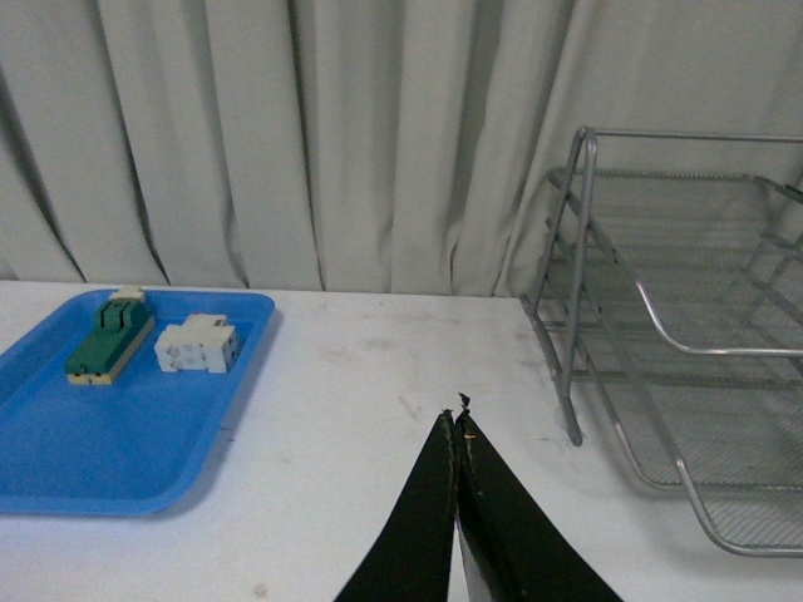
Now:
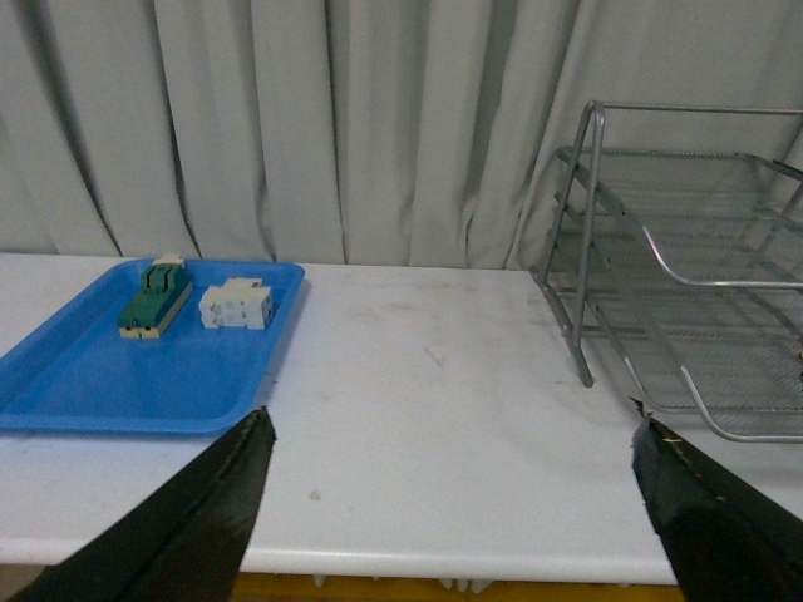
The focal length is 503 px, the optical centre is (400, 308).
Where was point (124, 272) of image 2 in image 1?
[81, 306]
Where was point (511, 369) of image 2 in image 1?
[492, 422]
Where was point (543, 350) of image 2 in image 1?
[530, 398]
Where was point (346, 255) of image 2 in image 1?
[323, 281]
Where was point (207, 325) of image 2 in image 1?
[165, 368]
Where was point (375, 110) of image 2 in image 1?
[348, 132]
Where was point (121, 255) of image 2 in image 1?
[84, 281]
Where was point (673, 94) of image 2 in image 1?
[676, 114]
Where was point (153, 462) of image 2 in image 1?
[83, 547]
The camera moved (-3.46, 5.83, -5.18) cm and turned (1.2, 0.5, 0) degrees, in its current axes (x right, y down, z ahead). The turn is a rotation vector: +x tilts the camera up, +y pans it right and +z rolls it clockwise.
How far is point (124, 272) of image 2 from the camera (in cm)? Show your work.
In image 1: (81, 306)
Lens distortion: small
Without the rotation = (81, 306) rotated by (-1.2, -0.5, 0) degrees = (75, 317)
Disparity in x = 75 - 124 = -49 px
Pixels from centre = 75 - 400 = -325 px
Depth = (focal length * move right - pixels from centre * move ahead) / disparity = (503 * (-3.46) - (-325) * (-5.18)) / (-49) = (-1740.38 - 1683.5) / (-49) = -3423.88 / (-49) = 69.9 cm
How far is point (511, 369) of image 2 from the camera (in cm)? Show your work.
In image 1: (492, 422)
Lens distortion: small
Without the rotation = (492, 422) rotated by (-1.2, -0.5, 0) degrees = (488, 433)
Disparity in y = 433 - 369 = 64 px
Pixels from centre = 433 - 308 = 125 px
Depth = (focal length * move down - pixels from centre * move ahead) / disparity = (503 * 5.83 - 125 * (-5.18)) / 64 = (2932.49 - (-647.5)) / 64 = 3579.99 / 64 = 55.9 cm
